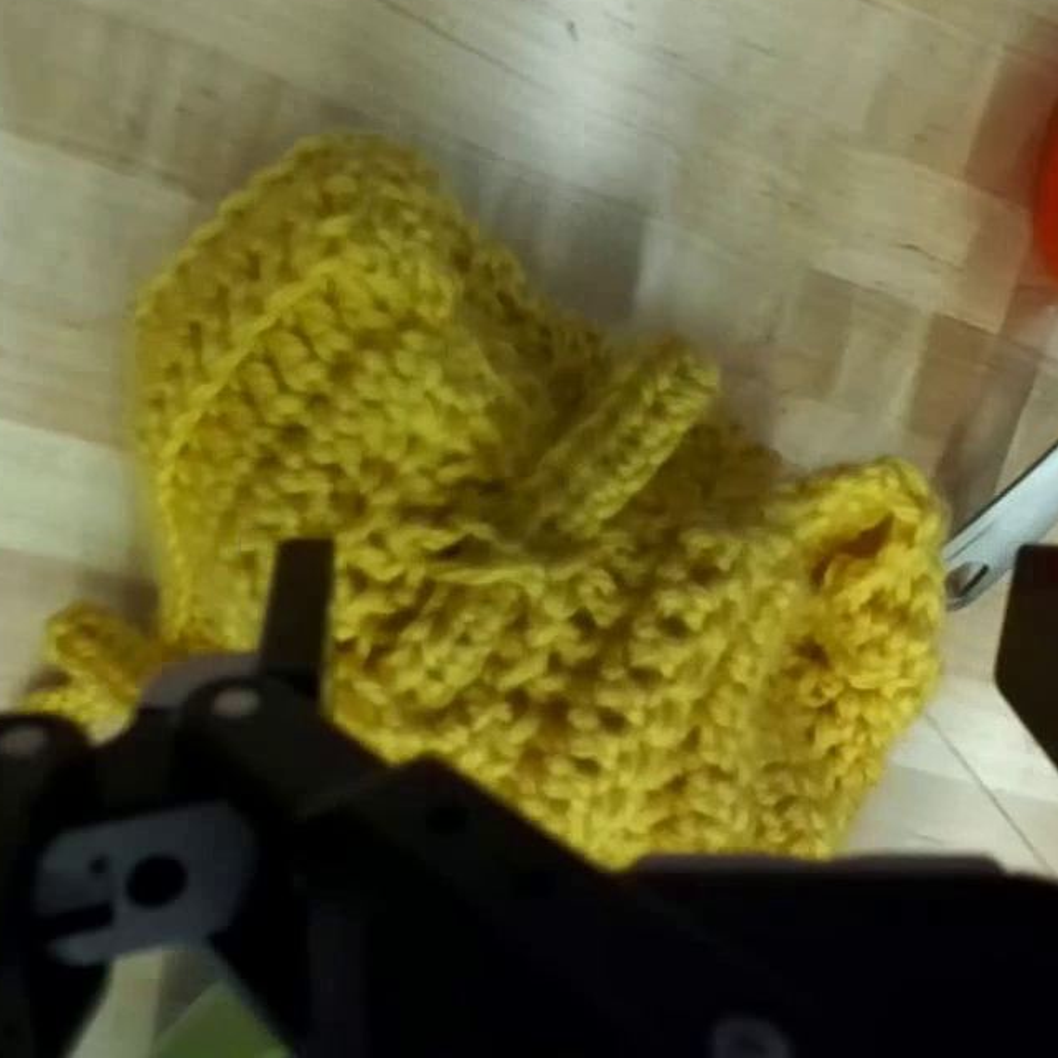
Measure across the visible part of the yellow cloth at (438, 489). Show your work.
Real size ≈ 14.5 cm
Edge pixels: (138, 406), (934, 628)
Size in pixels = √((934 − 138)² + (628 − 406)²) = 826 px
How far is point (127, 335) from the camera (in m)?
0.232
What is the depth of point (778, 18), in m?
0.231
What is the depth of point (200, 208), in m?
0.226
